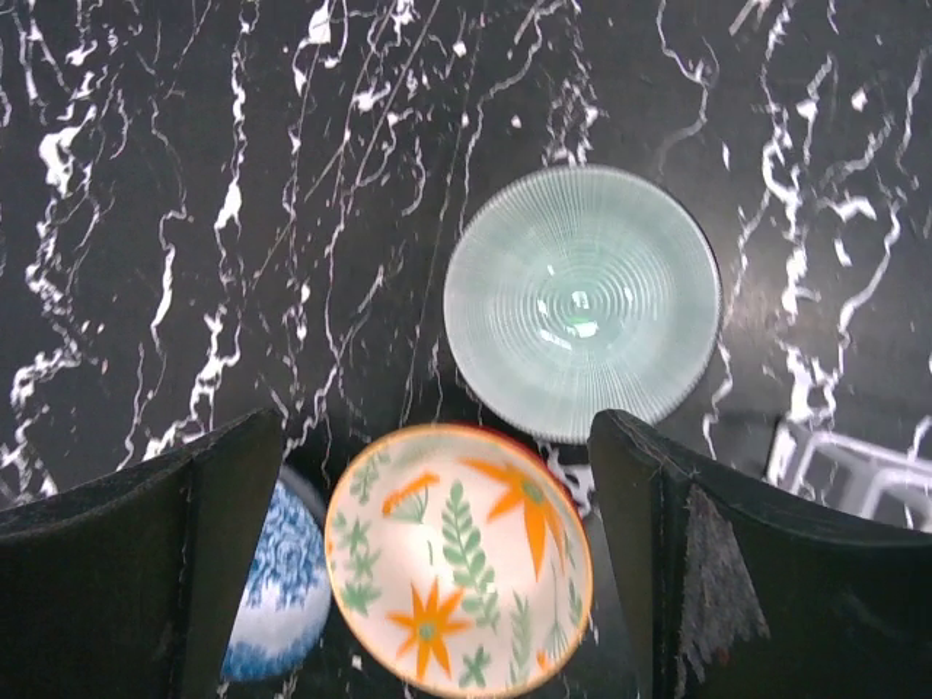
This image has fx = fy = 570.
**Question:** What lateral offset do the fingertips have to make up to be aligned with the green bowl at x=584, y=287 (centimetres)? Just the number. Use signs: + is right.
**Answer:** 6.4

**Question:** How far must I push the gripper forward so the fingertips line up with the green bowl (centimetres)? Just the number.
**Answer:** 10.7

